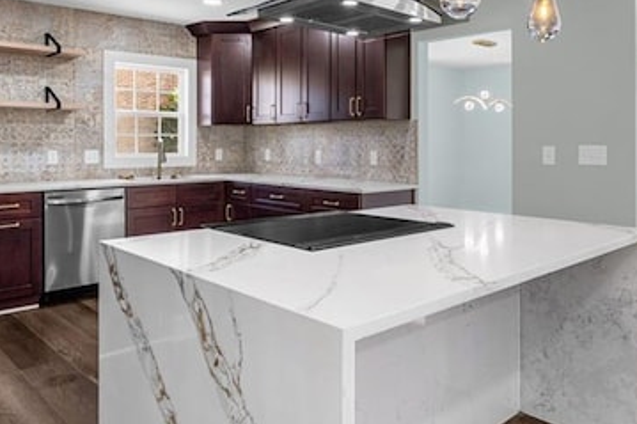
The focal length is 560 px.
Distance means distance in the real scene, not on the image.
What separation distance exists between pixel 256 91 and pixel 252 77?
0.15 metres

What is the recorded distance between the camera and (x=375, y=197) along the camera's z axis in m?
4.31

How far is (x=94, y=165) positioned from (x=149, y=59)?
1139 mm

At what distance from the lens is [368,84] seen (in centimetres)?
447

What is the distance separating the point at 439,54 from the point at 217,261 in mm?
5549

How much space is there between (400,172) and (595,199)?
1.69 metres

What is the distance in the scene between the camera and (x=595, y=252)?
177cm

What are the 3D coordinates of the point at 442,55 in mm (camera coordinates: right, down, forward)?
(1533, -1925, 6585)

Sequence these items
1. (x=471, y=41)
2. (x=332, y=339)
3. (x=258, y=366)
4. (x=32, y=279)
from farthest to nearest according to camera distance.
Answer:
(x=471, y=41) → (x=32, y=279) → (x=258, y=366) → (x=332, y=339)

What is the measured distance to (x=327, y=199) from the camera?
14.6ft

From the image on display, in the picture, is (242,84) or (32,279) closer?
(32,279)

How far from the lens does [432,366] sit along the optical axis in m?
2.18

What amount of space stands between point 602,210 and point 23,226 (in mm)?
4018

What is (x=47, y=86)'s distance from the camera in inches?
188

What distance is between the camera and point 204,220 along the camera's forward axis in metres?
5.27

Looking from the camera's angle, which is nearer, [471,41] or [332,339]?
[332,339]

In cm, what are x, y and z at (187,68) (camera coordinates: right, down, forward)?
(-133, -148, 565)

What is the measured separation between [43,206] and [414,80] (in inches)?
118

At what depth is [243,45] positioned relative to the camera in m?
5.47

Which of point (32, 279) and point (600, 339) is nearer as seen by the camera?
point (600, 339)

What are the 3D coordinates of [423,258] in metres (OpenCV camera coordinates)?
(0.30, 0.13, 1.61)

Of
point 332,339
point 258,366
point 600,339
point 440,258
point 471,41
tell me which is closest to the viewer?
point 332,339

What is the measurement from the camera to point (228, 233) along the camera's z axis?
200 centimetres
